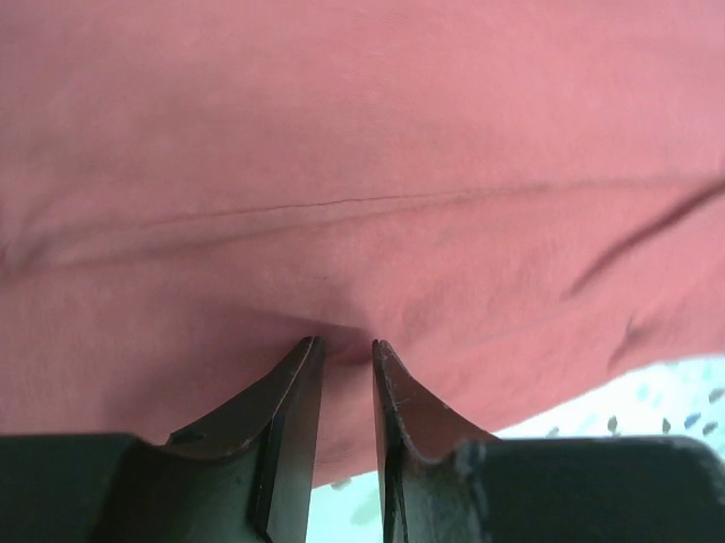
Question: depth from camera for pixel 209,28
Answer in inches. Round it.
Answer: 4 in.

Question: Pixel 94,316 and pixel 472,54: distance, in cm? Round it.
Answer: 15 cm.

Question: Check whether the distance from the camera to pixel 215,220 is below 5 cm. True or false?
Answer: False.

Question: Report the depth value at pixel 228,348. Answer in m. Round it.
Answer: 0.14 m.

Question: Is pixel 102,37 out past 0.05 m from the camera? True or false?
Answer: True.

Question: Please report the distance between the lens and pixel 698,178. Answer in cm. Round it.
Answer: 22 cm.

